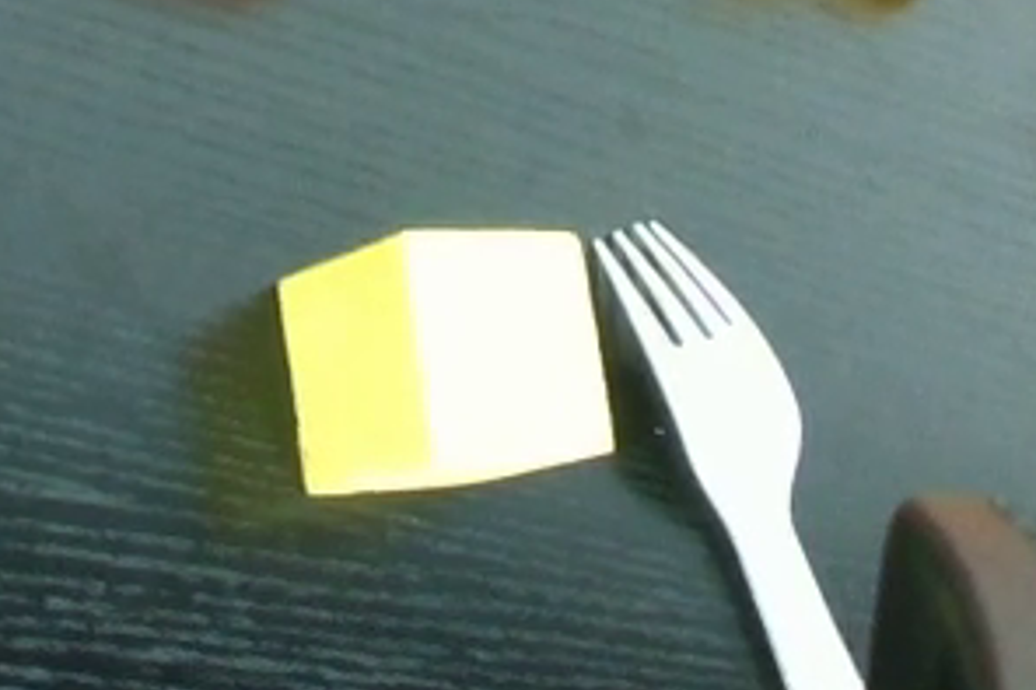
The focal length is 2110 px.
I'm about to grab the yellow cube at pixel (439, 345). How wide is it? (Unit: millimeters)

Probably around 49 mm.

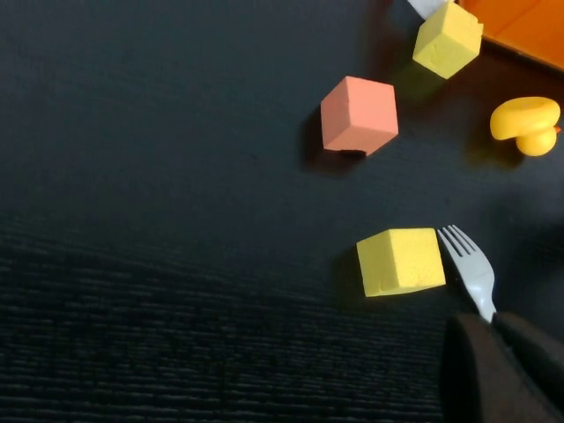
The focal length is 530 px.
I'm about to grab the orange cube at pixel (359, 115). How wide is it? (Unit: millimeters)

Probably around 50 mm.

